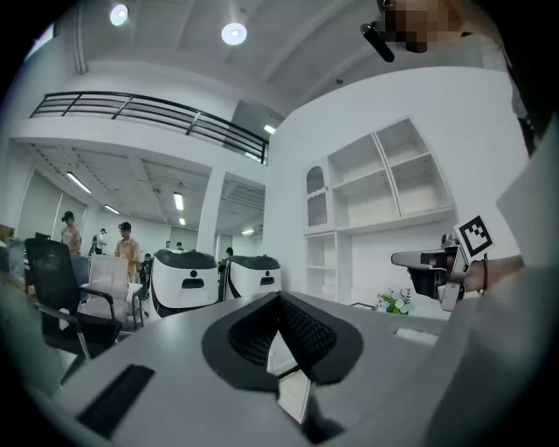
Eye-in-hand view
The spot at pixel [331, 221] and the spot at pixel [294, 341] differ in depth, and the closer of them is the spot at pixel [294, 341].
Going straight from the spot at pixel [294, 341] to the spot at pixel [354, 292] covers 107 cm.
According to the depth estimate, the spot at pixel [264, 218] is 225 cm from the camera.
